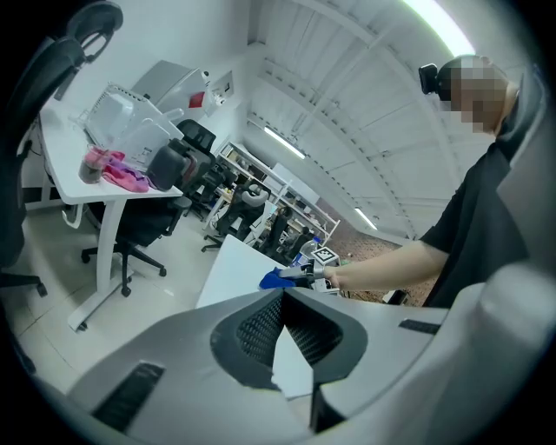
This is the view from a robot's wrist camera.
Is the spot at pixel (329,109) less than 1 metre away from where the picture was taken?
No.

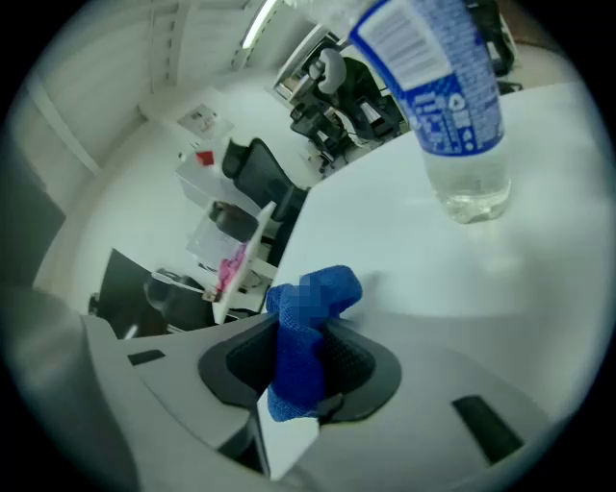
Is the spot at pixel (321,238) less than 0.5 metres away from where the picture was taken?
Yes.

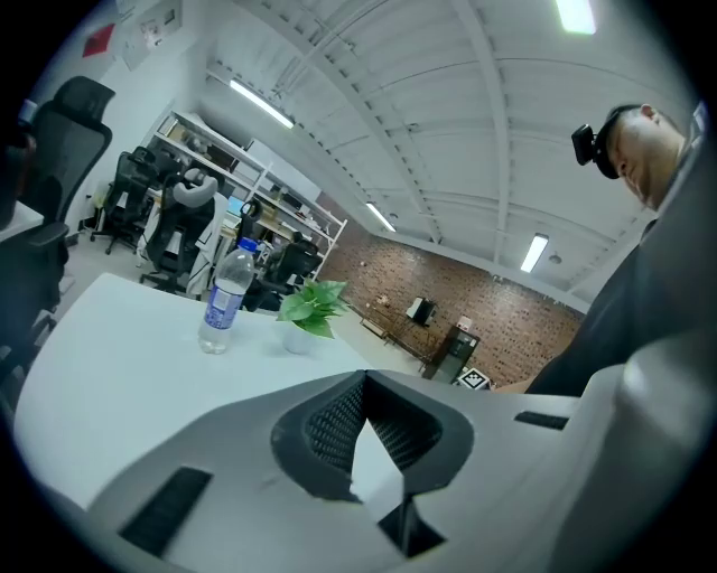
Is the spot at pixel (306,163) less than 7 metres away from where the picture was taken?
Yes.

